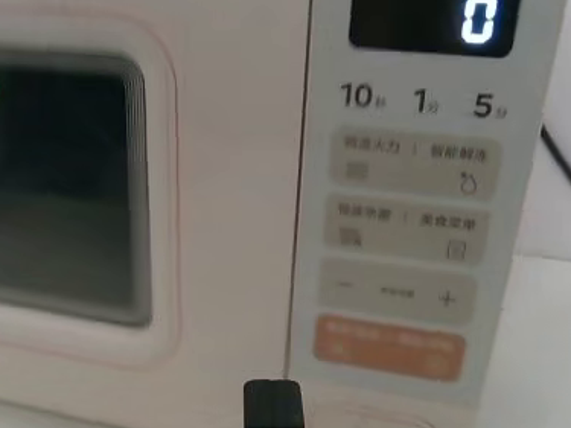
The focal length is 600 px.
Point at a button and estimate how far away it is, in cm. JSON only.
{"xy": [379, 291], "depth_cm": 23.8}
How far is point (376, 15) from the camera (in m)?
0.20
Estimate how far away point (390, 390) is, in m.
0.25
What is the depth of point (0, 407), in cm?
36.1
